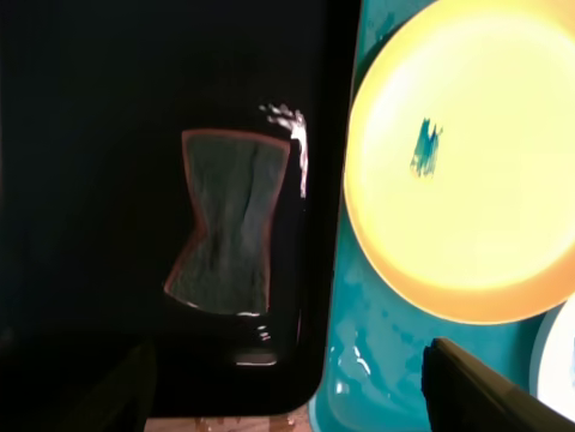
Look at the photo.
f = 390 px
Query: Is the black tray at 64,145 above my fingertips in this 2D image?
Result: Yes.
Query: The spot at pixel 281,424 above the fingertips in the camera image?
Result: No.
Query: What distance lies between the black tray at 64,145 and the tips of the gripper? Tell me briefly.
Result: My estimate: 0.169 m.
